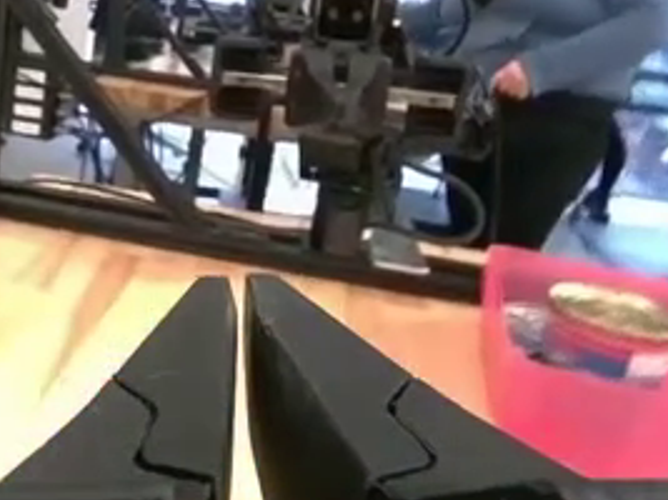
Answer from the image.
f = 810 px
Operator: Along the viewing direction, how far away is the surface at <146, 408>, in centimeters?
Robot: Approx. 6.9 centimeters
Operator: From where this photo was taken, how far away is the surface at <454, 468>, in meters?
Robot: Approx. 0.064 meters
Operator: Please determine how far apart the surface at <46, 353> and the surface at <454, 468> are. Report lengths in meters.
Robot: Approx. 0.508 meters
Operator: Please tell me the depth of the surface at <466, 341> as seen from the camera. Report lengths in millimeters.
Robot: Approx. 703 millimeters
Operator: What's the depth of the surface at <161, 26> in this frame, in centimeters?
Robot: Approx. 239.9 centimeters
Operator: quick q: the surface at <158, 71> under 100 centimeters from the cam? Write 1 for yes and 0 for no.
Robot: 0
